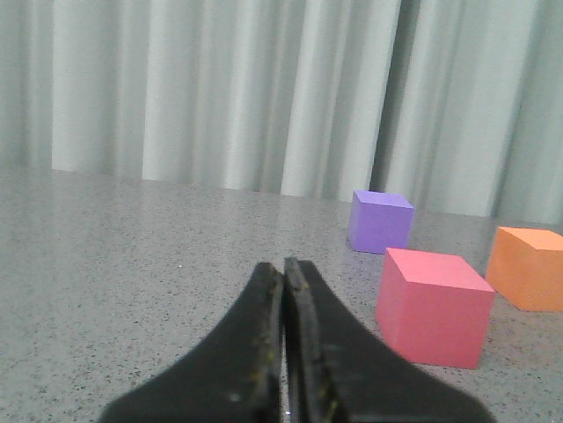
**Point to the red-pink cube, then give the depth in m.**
<433, 305>, 0.295 meters

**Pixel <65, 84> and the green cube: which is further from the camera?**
no green cube in view

